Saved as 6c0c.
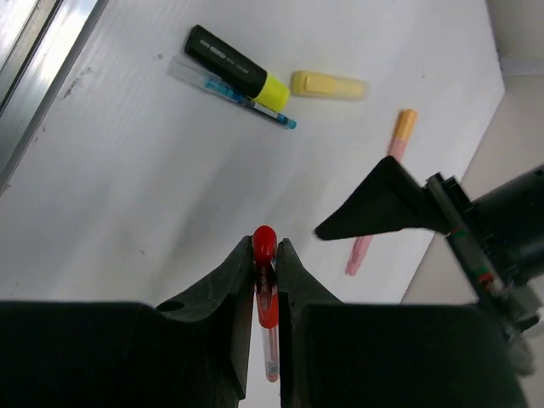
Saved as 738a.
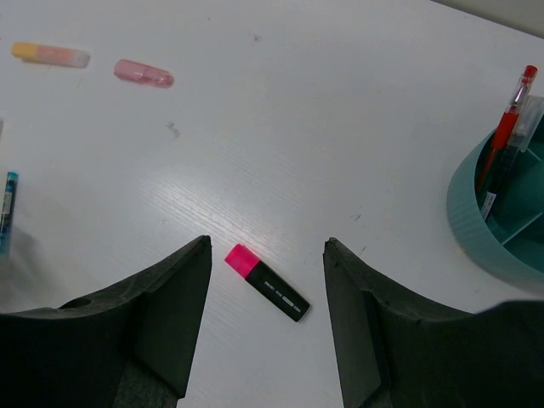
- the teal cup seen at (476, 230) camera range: 284 millimeters
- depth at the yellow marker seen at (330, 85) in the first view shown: 357 millimeters
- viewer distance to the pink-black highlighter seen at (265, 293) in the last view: 360 millimeters
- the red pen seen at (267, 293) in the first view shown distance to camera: 139 millimeters
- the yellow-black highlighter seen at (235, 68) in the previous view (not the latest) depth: 277 millimeters
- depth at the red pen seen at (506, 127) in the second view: 271 millimeters
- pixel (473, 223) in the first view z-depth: 181 millimeters
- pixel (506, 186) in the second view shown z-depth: 293 millimeters
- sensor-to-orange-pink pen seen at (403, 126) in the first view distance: 480 millimeters
